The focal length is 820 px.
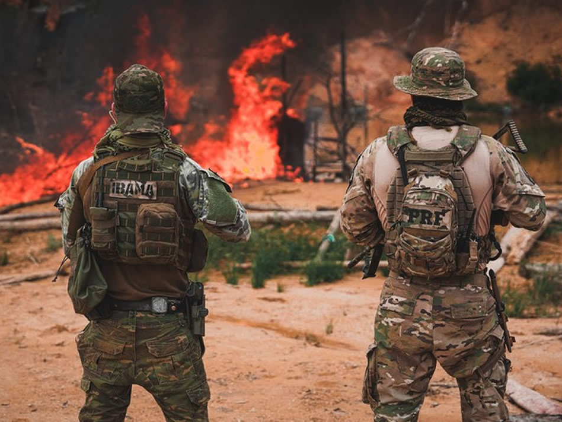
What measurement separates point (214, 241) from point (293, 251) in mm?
1052

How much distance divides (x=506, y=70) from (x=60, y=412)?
2228 cm

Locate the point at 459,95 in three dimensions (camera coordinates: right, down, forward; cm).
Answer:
(76, -49, 352)

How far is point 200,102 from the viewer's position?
17.0 metres

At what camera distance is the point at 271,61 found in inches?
714

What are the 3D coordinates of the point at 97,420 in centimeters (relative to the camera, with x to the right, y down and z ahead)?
(-79, 90, 351)

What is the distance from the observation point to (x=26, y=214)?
1197 cm

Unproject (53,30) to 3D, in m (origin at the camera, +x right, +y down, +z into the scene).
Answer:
(-4.42, -3.50, 15.92)

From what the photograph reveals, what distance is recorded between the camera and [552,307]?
26.0 feet

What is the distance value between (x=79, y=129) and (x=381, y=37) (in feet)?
37.4

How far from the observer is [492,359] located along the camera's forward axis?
352 cm

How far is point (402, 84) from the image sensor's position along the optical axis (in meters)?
3.70

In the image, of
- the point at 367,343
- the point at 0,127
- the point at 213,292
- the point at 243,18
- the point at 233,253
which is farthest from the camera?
the point at 243,18

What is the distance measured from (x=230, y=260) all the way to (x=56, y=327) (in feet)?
10.5

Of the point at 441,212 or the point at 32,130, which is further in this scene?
the point at 32,130

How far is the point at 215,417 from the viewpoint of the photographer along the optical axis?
508 cm

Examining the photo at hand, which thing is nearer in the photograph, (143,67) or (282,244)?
(143,67)

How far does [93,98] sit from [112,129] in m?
12.4

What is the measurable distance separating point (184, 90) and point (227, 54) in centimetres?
146

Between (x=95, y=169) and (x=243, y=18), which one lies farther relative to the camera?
(x=243, y=18)

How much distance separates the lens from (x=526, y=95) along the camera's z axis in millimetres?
24232

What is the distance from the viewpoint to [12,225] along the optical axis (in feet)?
37.5

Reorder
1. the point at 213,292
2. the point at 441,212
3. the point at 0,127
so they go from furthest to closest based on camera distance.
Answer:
the point at 0,127
the point at 213,292
the point at 441,212
